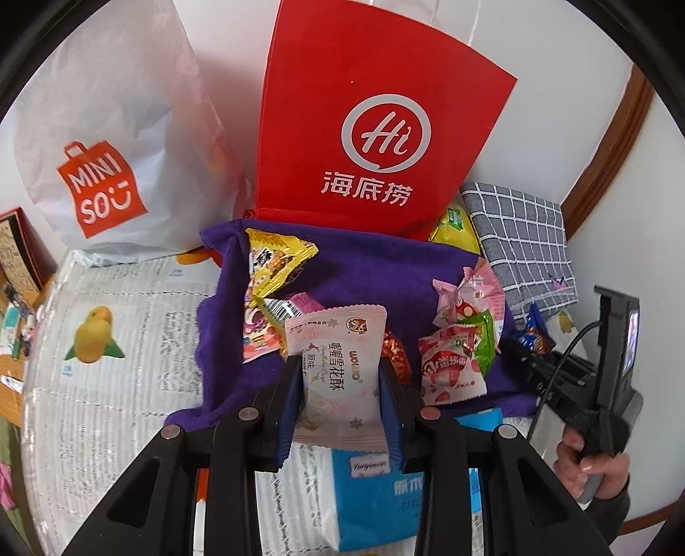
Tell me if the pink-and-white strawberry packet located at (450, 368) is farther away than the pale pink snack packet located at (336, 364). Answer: Yes
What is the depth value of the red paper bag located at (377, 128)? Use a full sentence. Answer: The estimated depth of the red paper bag located at (377, 128) from the camera is 196 mm.
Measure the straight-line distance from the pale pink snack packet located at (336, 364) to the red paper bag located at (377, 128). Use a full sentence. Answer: distance from the pale pink snack packet located at (336, 364) to the red paper bag located at (377, 128) is roughly 198 mm
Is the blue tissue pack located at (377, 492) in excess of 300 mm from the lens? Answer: No
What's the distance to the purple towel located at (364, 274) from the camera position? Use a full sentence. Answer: The distance between the lens and the purple towel located at (364, 274) is 299 mm.
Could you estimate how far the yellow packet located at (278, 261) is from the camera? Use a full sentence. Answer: The yellow packet located at (278, 261) is at a depth of 204 mm.
